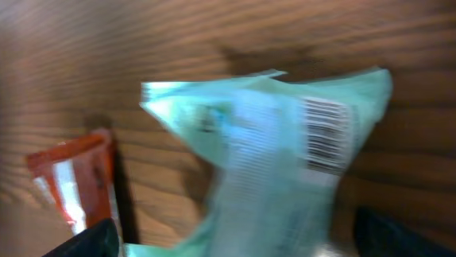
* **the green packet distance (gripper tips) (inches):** 1.8
